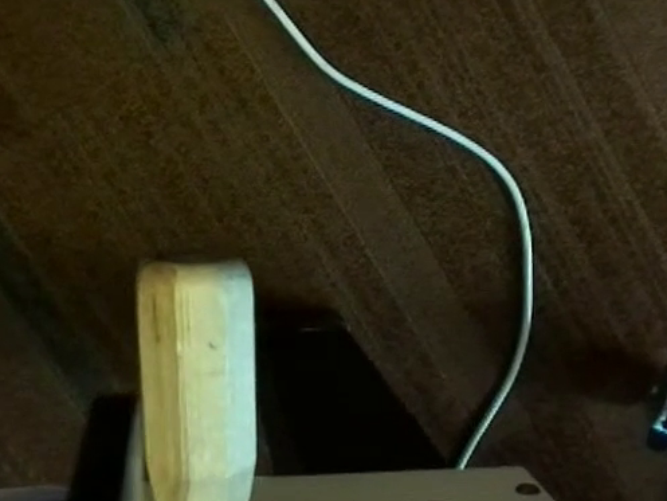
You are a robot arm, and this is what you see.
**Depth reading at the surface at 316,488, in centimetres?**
About 56.5 centimetres.

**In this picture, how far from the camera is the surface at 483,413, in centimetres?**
About 125.5 centimetres.

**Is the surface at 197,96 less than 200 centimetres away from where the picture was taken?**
Yes.

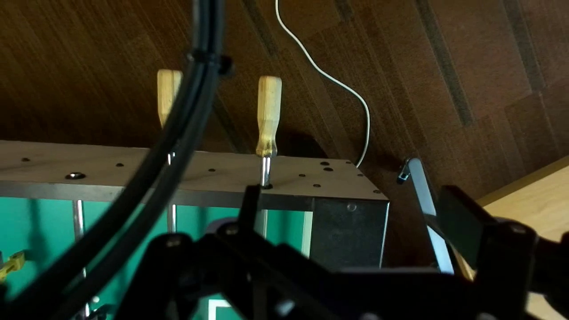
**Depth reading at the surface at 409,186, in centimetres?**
About 146.6 centimetres.

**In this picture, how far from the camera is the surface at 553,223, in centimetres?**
About 63.1 centimetres.

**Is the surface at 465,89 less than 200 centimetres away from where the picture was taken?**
Yes.

